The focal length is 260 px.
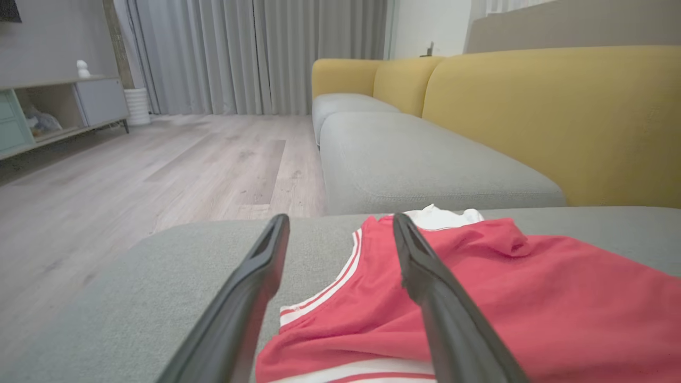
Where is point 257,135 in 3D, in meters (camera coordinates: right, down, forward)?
(-0.751, -0.609, 2.365)

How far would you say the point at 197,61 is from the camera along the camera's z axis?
10.008ft

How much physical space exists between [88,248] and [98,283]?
2.822 feet

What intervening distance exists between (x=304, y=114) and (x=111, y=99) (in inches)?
78.98

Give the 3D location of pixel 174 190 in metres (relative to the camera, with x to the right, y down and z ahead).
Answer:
(-0.839, -0.060, 1.304)

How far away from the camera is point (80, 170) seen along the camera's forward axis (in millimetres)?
1517

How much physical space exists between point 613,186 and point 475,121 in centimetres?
56.7

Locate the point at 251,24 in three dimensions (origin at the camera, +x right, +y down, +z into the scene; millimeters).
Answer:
(-1025, -2072, 2962)

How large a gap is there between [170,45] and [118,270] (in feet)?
12.064

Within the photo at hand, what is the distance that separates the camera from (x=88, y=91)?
1.830m

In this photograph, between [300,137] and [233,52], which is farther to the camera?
[233,52]

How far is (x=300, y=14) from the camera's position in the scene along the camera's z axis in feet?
9.790

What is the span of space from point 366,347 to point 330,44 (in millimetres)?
3624

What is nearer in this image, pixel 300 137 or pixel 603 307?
pixel 603 307

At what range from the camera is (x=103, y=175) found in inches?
56.89

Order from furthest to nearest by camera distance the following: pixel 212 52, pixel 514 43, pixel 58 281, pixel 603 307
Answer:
pixel 212 52 > pixel 514 43 > pixel 58 281 > pixel 603 307

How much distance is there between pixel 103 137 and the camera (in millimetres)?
2217

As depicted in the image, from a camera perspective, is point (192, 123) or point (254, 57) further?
point (254, 57)

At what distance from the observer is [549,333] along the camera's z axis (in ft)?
0.643

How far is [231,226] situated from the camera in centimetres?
38.7

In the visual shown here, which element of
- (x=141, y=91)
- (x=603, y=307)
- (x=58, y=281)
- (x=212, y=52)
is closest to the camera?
(x=603, y=307)

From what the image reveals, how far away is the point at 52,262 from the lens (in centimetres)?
80.6

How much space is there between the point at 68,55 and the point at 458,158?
3051mm
